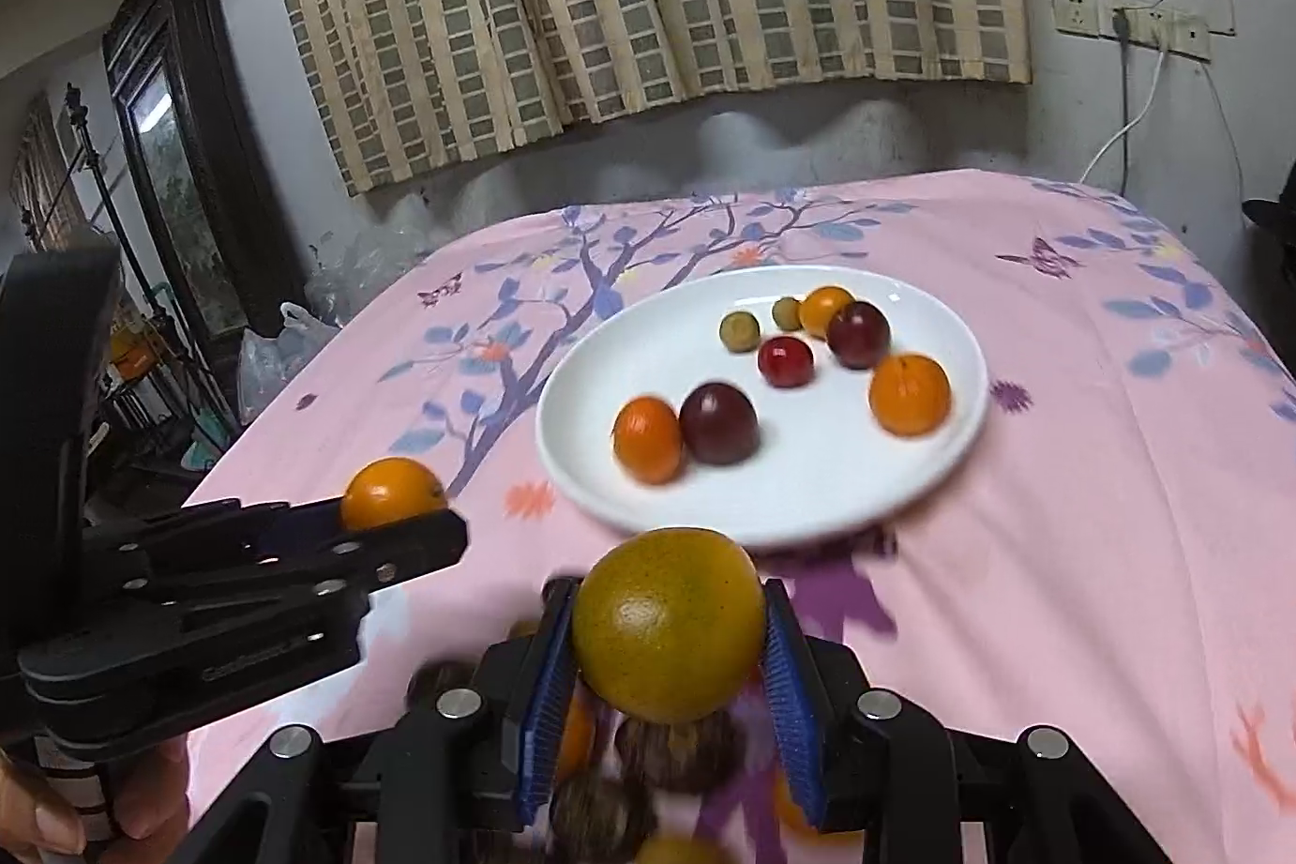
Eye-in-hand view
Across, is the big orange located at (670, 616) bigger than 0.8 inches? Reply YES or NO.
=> YES
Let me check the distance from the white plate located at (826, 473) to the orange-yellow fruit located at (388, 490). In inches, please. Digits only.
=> 8
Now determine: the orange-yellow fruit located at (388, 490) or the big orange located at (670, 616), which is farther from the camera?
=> orange-yellow fruit
